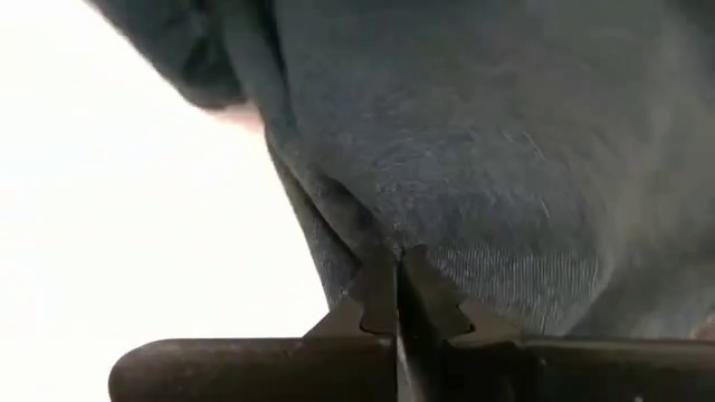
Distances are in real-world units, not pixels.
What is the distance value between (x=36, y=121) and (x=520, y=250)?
22.3cm

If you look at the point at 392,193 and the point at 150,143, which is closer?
the point at 392,193

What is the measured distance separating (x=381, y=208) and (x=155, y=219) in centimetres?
12.4

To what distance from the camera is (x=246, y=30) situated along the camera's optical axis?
0.432 feet

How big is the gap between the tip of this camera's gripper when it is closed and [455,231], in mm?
22

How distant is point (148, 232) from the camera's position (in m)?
0.176

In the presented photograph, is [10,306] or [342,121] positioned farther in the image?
[10,306]

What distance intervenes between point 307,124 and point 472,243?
0.225 ft

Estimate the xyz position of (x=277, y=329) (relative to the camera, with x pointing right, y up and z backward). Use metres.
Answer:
(-0.041, -0.063, -0.180)

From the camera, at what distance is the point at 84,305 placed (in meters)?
0.175

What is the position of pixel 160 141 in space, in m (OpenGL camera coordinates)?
(-0.098, 0.030, -0.176)

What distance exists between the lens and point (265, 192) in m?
0.179

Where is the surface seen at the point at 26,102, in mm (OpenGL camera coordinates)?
(-161, 49, -172)

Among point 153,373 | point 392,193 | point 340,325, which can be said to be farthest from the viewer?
point 392,193

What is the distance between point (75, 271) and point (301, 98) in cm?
14.5

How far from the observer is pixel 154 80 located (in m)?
0.175

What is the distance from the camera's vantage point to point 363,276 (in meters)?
0.082

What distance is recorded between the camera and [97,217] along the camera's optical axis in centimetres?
17.5

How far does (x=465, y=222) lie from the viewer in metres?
0.116

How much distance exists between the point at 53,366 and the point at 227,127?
0.471ft

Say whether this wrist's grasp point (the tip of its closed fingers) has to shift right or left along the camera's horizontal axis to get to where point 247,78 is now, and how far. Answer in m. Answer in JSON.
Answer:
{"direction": "left", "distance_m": 0.052}

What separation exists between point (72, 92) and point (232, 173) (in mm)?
87

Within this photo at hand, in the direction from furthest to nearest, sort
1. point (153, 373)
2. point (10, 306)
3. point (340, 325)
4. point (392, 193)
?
1. point (10, 306)
2. point (392, 193)
3. point (340, 325)
4. point (153, 373)

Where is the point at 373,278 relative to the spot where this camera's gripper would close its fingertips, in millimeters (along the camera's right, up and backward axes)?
(-8, 2, 28)

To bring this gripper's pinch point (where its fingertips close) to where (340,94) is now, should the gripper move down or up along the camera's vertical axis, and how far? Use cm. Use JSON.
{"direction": "up", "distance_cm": 5.7}

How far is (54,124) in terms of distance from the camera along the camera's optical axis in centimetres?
17.3

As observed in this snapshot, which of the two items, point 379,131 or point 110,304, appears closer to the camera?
point 379,131
